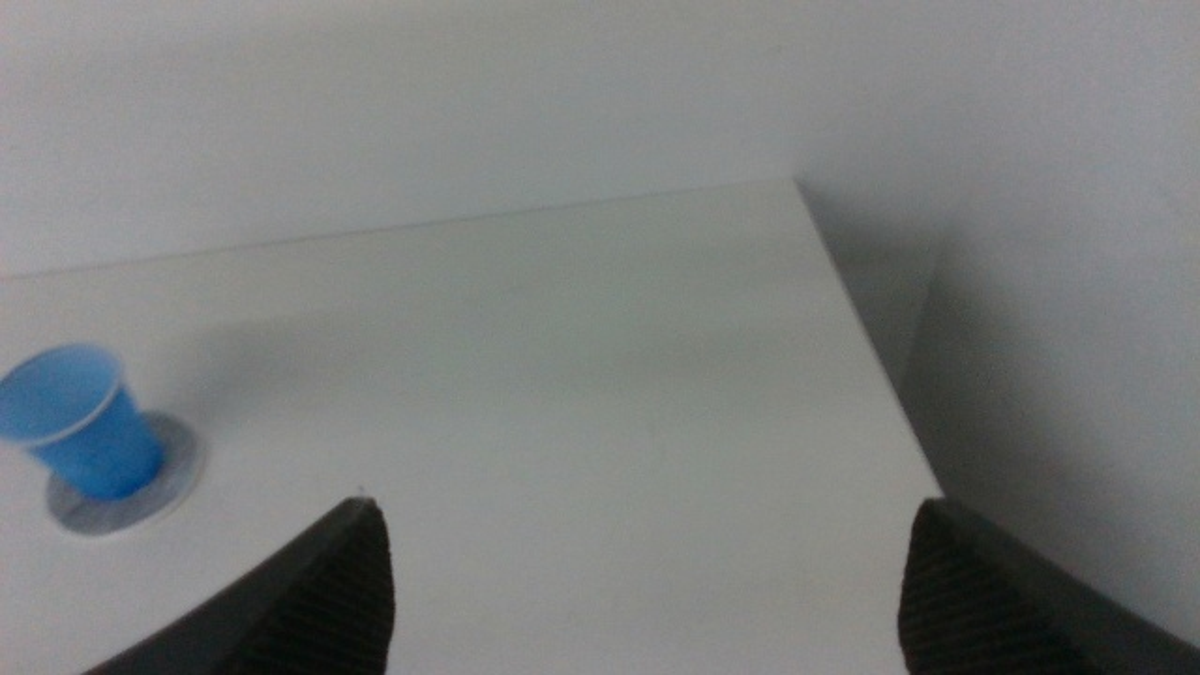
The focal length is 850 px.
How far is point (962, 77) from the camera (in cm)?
63.4
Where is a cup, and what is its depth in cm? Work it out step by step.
Location: (79, 422)
Opposite edges: (38, 354), (108, 499)
Span in pixels = sqrt((108 - 38)^2 + (499 - 354)^2) = 161 px
True span: about 9.2 cm
Distance = focal length * true span / span in pixels = 850 * 9.2 / 161 = 48.6 cm
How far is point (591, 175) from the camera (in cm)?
65.1
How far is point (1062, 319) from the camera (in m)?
0.584
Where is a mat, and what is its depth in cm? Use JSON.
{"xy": [175, 469], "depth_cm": 52.4}
